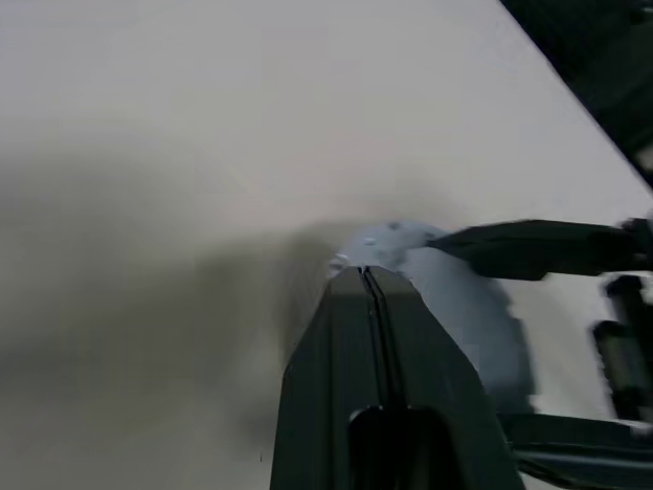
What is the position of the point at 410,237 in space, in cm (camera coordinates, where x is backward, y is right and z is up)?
(-16.6, 3.4, 0.3)

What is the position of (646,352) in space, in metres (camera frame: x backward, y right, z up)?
(-0.131, 0.103, -0.035)

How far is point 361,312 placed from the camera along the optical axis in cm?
7.1

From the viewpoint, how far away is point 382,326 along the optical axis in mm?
68

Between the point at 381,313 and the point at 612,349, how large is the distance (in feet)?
0.379

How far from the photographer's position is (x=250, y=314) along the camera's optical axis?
14.9 centimetres

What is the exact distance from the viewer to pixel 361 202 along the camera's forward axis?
209 mm

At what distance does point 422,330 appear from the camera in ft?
0.223

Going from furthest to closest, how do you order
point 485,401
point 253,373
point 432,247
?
point 432,247 > point 253,373 > point 485,401

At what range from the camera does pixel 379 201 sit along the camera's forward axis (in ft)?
0.708

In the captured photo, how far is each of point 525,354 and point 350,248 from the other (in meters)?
0.079

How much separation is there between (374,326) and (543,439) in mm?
83

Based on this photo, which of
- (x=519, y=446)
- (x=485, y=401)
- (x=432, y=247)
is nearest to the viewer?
(x=485, y=401)

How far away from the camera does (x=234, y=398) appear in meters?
0.132

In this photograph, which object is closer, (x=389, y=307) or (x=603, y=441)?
(x=389, y=307)

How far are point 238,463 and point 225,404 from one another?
17 mm

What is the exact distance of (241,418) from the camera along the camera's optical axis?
130mm

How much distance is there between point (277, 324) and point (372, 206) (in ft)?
0.281

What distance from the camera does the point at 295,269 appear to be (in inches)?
6.67

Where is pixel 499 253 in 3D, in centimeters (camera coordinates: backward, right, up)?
(-16.1, 6.8, -0.4)

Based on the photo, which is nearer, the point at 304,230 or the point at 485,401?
the point at 485,401

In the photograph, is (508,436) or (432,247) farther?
(432,247)

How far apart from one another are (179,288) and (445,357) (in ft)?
0.336
